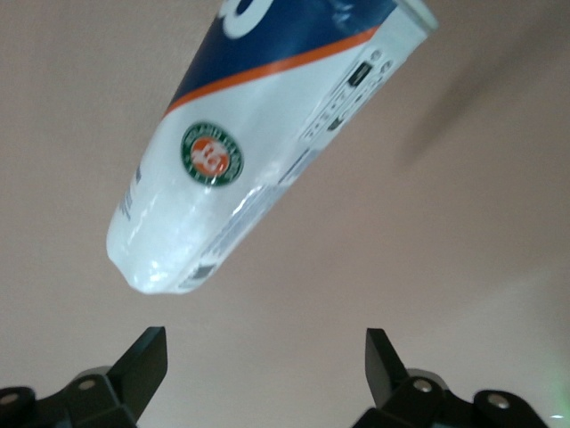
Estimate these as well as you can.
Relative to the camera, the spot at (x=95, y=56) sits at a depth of 19.3 cm.
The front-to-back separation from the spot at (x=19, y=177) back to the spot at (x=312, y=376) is 17.3 cm.
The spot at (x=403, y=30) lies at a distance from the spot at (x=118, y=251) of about 18.4 cm.
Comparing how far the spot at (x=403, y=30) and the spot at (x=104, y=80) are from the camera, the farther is the spot at (x=104, y=80).
